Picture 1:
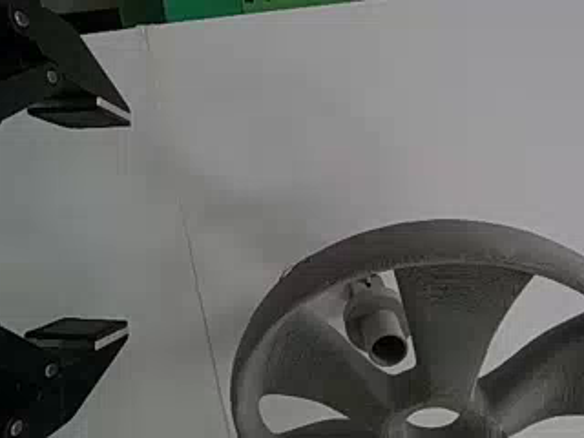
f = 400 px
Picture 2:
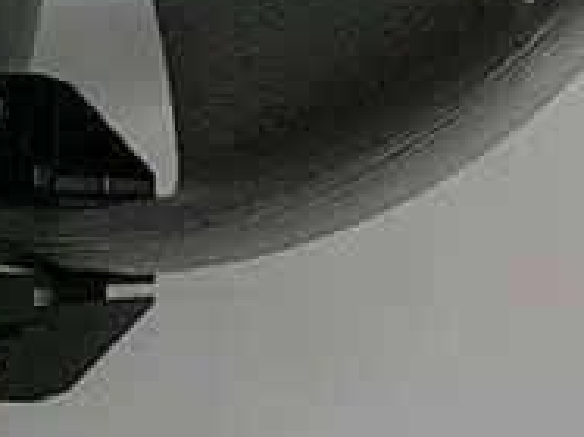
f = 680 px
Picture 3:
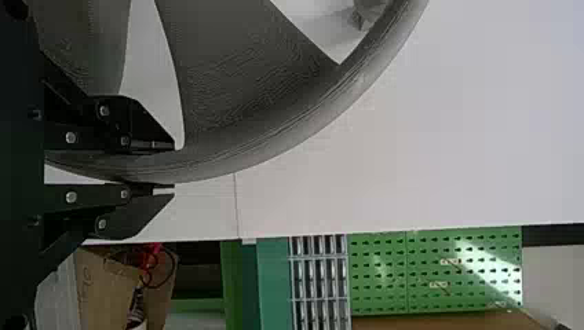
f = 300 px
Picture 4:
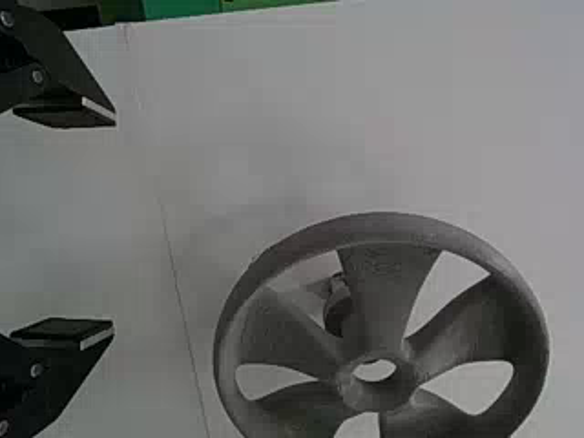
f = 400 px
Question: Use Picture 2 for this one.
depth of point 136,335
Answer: 15.4 in

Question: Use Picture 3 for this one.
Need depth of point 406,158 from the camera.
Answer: 16.0 in

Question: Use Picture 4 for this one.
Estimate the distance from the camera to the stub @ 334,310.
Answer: 16.7 in

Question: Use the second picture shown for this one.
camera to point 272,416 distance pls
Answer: 14.7 in

